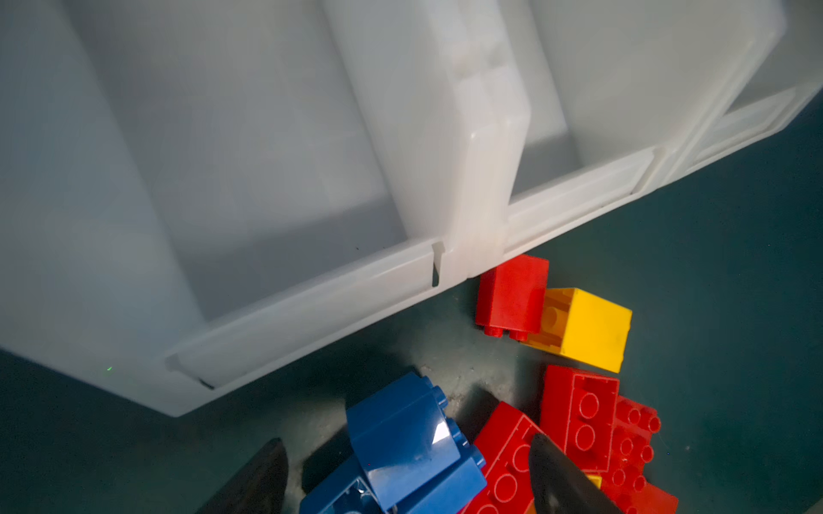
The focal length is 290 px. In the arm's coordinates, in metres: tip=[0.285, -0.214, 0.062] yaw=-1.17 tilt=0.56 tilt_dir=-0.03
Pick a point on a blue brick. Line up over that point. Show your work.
Blue brick: at (401, 449)
Where the gripper would land: (382, 398)
Error right in the image ≈ 0.006 m
Error up in the image ≈ -0.017 m
Image right, in the arm's axes = (cos(yaw), sin(yaw)) = (cos(-1.17), sin(-1.17)) = (0.390, -0.921)
Image up, in the arm's axes = (-sin(yaw), cos(yaw)) = (0.921, 0.390)
Move = error right × image right + error up × image up = 0.006 × (0.390, -0.921) + (-0.017) × (0.921, 0.390) = (-0.013, -0.012) m
Target = tip + move = (0.285, -0.214) + (-0.013, -0.012) = (0.272, -0.226) m
Length of the move = √((-0.013)² + (-0.012)²) = 0.018 m
Lined up already (within 0.02 m)? 0.018 < 0.02, so yes
